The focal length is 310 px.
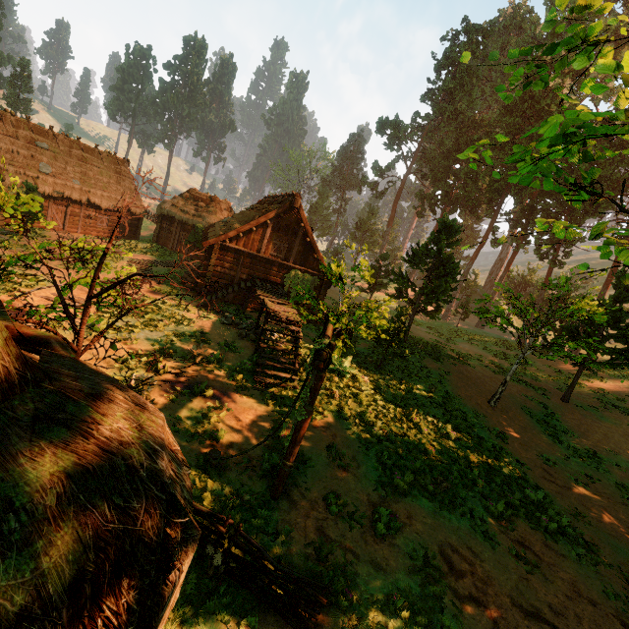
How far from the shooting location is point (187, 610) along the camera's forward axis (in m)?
4.81

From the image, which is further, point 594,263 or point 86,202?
point 594,263

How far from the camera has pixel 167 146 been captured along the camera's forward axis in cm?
7331

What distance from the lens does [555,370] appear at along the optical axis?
86.2 feet

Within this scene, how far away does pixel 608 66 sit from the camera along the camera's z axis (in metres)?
3.78

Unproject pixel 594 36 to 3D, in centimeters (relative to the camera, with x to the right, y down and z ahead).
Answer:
(400, -397, 450)

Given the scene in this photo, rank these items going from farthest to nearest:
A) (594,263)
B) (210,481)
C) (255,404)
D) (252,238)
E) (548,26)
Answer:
(594,263), (252,238), (255,404), (210,481), (548,26)

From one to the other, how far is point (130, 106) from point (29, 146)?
5909 cm

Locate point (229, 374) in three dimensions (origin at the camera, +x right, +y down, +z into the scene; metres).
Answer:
(-3.17, 2.25, 11.71)

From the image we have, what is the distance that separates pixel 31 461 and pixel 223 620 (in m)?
5.64

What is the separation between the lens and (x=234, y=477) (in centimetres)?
747

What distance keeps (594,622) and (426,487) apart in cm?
398

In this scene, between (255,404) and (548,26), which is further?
(255,404)

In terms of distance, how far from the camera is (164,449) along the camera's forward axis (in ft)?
6.18

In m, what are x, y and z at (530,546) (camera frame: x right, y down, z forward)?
(5.74, 6.18, 8.37)

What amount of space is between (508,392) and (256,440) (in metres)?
17.4

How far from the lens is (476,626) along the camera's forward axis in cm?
598

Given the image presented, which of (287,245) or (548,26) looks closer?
(548,26)

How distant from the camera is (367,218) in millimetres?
53719

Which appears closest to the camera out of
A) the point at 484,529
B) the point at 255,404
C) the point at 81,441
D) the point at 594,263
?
the point at 81,441

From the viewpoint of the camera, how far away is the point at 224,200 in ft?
111

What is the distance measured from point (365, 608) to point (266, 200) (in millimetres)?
25756

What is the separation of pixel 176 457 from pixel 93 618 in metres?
0.98
